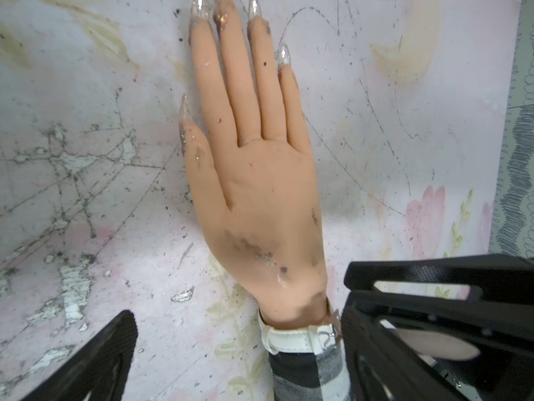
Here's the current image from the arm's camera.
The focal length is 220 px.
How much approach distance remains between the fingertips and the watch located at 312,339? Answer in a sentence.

In the gripper's forward direction, the gap from the tips to the watch located at 312,339 measures 2.5 centimeters.

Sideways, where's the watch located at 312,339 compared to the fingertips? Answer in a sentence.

Relative to the jaws, the side-to-side position of the watch located at 312,339 is 4.6 centimeters right.

